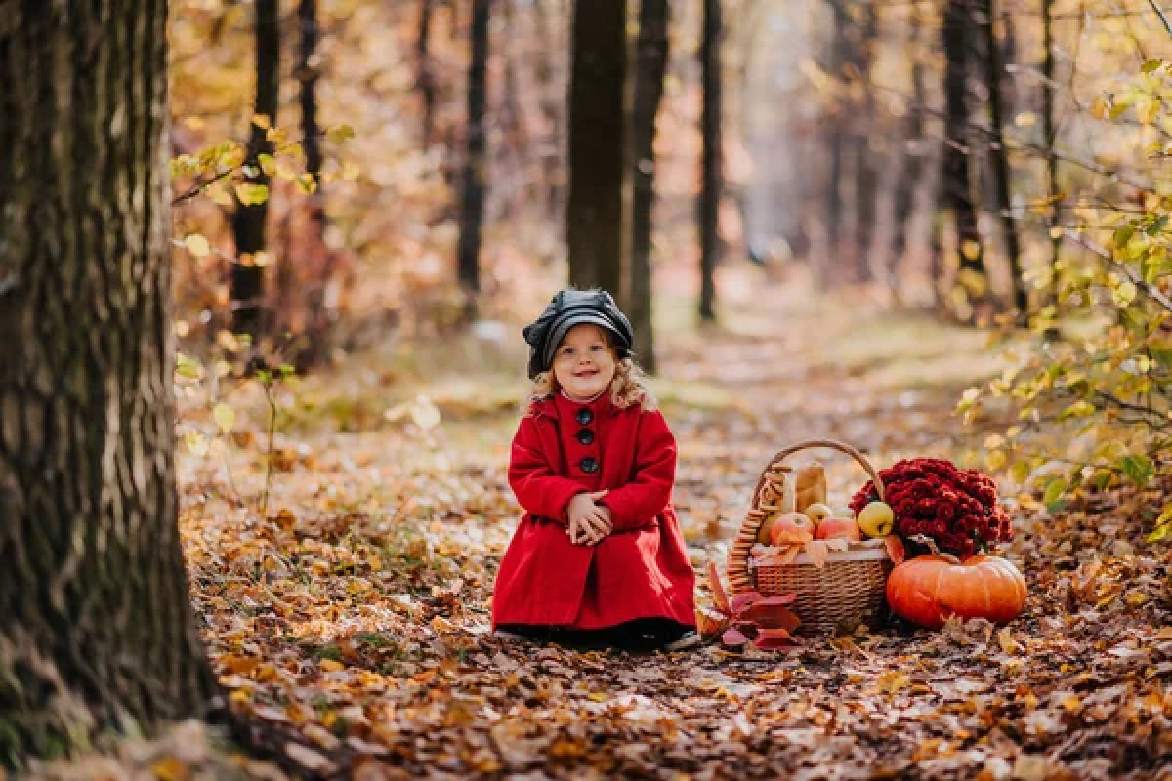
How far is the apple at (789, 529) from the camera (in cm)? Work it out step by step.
Edge pixels: (770, 529), (814, 529)
Actual span ~ 19.1 cm
Apparent span = 814 - 770 = 44 px
Focal length ~ 1270 px
Depth = focal length * actual span / apparent span = 1270 * 19.1 / 44 = 551.3 cm
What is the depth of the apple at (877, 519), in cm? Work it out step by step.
Edge pixels: (856, 519), (894, 519)
Actual span ~ 16.7 cm
Apparent span = 894 - 856 = 38 px
Depth = focal length * actual span / apparent span = 1270 * 16.7 / 38 = 558.1 cm
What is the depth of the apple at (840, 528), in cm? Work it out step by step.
Edge pixels: (815, 528), (860, 531)
Actual span ~ 19.9 cm
Apparent span = sqrt((860 - 815)**2 + (531 - 528)**2) = 45 px
Depth = focal length * actual span / apparent span = 1270 * 19.9 / 45 = 561.6 cm
